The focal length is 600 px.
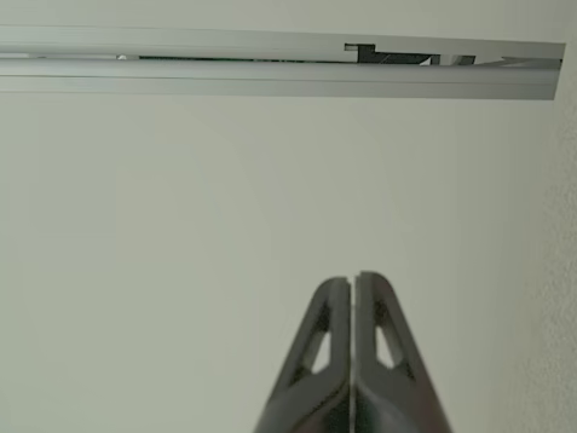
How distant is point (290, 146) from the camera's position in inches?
22.11

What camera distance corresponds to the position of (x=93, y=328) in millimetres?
697

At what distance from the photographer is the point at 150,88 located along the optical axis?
0.555 metres

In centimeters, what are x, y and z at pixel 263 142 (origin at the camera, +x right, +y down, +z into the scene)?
(-2.4, -6.9, 56.3)

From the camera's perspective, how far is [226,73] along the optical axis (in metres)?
0.539

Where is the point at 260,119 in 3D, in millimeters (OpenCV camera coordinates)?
(-26, -90, 553)

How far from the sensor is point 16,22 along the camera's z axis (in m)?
0.532

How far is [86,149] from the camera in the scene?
1.915 feet

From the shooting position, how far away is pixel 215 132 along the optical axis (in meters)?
0.570

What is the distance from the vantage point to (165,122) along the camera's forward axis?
0.568m

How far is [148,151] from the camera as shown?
22.87 inches

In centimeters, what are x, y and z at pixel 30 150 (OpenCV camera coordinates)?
(-24.8, -6.4, 59.7)
